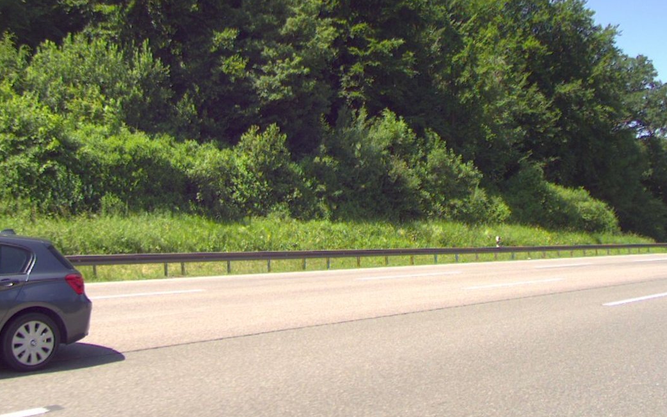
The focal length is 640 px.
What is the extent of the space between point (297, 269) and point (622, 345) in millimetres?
16180

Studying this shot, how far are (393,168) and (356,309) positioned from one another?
92.5ft

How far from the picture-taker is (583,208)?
5699 cm

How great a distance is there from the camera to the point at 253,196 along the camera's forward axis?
30.9 meters

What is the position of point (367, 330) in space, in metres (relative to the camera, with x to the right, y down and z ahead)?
(0.47, 1.73, 9.49)

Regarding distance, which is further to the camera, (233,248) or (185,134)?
(185,134)

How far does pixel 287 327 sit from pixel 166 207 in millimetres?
18434

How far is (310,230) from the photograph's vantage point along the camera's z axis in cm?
3148

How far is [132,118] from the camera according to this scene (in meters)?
30.4

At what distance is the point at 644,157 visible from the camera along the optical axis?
82.3m

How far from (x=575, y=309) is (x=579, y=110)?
195 ft

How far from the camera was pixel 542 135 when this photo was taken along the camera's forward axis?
65169 mm

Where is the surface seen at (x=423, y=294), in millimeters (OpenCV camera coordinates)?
(1988, 1895, 14854)

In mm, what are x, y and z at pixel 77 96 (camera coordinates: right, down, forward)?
(-12210, -5199, 29172)

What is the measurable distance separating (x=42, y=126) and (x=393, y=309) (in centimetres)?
1791

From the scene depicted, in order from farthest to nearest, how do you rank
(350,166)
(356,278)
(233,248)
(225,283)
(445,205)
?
1. (445,205)
2. (350,166)
3. (233,248)
4. (356,278)
5. (225,283)

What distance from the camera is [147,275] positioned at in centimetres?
2044

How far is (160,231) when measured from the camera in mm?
24571

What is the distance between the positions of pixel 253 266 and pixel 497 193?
1023 inches

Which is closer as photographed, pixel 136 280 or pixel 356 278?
pixel 136 280

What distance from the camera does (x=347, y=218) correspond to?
116 feet

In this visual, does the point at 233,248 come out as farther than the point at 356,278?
Yes

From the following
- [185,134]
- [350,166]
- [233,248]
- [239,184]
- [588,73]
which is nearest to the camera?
[233,248]
